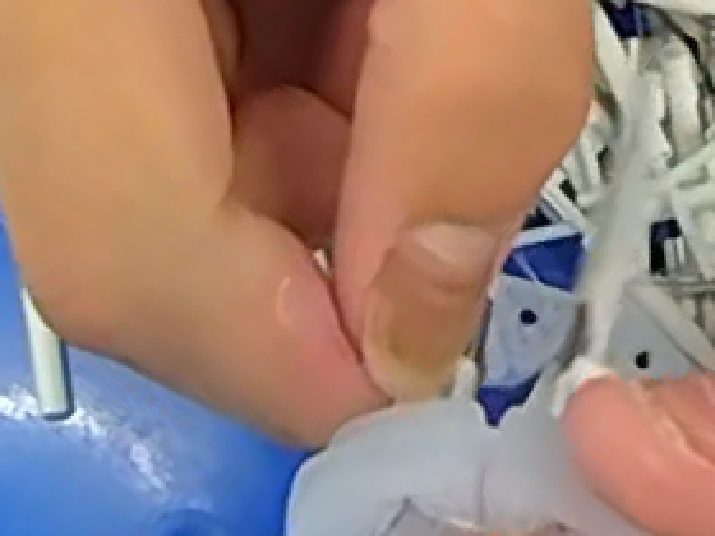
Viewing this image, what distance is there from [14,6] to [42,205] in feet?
0.056

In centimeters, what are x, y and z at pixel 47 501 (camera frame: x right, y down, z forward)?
(-5.3, 4.0, 25.4)

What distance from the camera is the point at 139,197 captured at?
126 mm

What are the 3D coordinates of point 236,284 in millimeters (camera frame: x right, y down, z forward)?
(-11, 1, 130)

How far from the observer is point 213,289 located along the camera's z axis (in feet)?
0.422

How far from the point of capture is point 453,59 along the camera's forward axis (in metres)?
0.129

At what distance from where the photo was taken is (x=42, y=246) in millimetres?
127

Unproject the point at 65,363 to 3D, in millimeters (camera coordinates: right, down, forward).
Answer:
(-51, 17, 258)

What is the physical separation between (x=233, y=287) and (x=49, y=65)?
2.5 cm

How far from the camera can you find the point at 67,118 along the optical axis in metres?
0.125

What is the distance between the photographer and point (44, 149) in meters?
0.125

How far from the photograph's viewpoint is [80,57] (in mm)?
125

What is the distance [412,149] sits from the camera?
133 millimetres

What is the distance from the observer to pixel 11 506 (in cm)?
25.3

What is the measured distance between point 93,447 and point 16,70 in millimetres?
140
